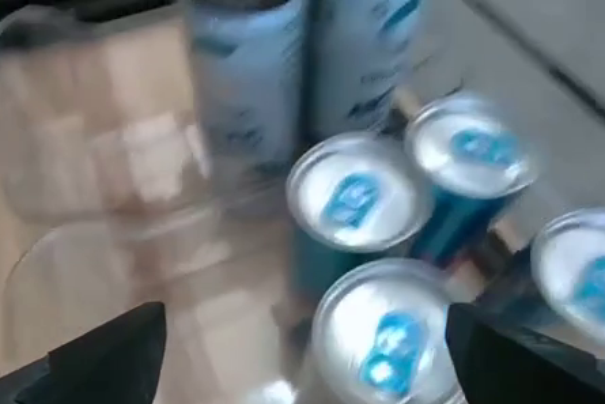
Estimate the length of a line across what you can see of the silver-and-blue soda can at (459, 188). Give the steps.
Actual span ~ 5.0 cm
Opposite edges: (405, 134), (492, 221)
Span in pixels = sqrt((492 - 405)**2 + (221 - 134)**2) = 123 px
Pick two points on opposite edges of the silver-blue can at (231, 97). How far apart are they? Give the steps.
Actual span ~ 6.2 cm
Opposite edges: (195, 97), (299, 97)
Span in pixels = 299 - 195 = 104 px
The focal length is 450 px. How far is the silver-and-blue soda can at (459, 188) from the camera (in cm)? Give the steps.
Depth = focal length * actual span / span in pixels = 450 * 5.0 / 123 = 18.3 cm
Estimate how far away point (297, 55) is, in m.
0.220
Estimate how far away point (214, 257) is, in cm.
30.9
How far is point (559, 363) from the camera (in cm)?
7.3
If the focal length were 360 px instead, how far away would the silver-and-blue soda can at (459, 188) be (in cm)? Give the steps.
Depth = focal length * actual span / span in pixels = 360 * 5.0 / 123 = 14.6 cm
